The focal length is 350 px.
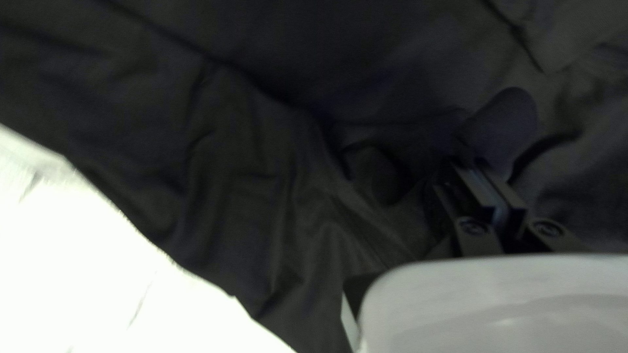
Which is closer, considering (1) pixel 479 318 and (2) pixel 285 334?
(1) pixel 479 318

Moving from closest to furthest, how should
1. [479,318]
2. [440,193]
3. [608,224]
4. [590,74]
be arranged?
[479,318] → [440,193] → [608,224] → [590,74]

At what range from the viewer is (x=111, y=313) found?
269 millimetres

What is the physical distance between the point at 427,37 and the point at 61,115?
27.4cm

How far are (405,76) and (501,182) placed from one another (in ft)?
0.487

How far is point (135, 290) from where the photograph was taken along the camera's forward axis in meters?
0.268

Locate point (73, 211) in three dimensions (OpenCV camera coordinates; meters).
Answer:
(-0.187, 0.021, 0.273)

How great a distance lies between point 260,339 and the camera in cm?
26.0

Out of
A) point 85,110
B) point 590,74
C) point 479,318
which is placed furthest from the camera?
point 85,110

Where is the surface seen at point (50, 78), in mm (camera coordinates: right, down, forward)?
(-200, -81, 266)

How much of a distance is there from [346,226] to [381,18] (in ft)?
0.498

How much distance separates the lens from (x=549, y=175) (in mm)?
237

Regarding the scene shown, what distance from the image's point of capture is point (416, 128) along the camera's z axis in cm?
25.3

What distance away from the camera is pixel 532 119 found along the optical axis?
14.9 centimetres

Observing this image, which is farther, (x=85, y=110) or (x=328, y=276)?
(x=85, y=110)

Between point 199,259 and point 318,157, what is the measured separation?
111mm

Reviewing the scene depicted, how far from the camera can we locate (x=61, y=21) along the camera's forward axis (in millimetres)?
271

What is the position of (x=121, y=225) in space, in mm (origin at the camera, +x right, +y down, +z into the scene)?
(-148, 31, 270)

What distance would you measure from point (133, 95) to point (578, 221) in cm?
31.6

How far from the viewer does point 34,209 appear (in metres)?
0.275

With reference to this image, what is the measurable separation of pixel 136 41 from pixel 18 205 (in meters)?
0.159

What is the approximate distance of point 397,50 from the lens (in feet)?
0.835
